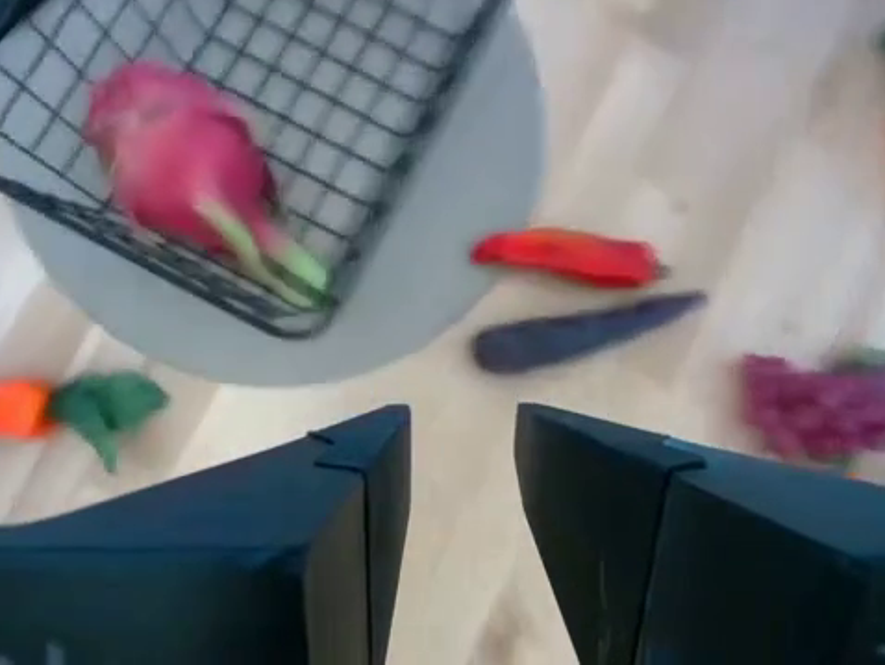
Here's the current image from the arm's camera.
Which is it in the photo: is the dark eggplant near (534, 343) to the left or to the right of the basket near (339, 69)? Right
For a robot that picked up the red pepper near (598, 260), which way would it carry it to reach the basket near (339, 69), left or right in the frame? Left
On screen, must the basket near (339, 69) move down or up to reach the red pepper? Down
